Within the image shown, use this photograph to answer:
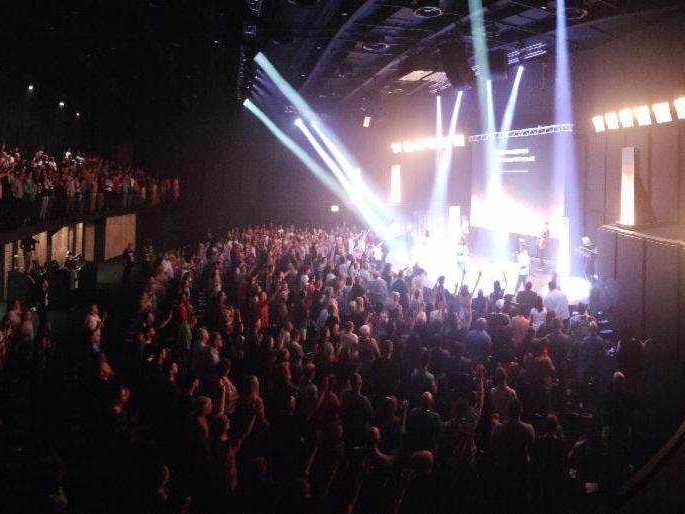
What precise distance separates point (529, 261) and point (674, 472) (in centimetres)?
1518

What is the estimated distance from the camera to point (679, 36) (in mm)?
11802

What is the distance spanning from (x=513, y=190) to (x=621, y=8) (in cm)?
737

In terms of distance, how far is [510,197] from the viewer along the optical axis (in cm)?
1890

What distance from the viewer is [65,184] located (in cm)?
1474

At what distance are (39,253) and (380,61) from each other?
1341 cm

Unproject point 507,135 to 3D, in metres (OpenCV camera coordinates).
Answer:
(5.44, -4.01, 18.77)

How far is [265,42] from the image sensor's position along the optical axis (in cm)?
1222

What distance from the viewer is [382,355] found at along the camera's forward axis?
6.55 meters

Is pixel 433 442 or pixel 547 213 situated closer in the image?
pixel 433 442

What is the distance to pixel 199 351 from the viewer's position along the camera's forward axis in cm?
657

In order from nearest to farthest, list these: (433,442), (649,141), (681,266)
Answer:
(433,442)
(681,266)
(649,141)

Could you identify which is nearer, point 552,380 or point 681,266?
point 552,380

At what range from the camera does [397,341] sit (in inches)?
282

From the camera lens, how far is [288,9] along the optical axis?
13442mm

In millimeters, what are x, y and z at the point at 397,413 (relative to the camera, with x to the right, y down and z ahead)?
(491, 1405, 5073)

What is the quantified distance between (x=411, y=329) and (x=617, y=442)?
3093 mm

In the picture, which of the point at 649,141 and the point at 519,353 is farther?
the point at 649,141

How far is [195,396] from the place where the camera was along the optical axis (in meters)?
5.74

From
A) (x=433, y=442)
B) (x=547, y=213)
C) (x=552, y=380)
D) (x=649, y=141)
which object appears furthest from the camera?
(x=547, y=213)

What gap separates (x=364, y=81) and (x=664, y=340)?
47.7ft

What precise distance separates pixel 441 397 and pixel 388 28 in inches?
420

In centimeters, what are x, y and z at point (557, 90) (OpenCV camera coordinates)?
(622, -483, 1653)
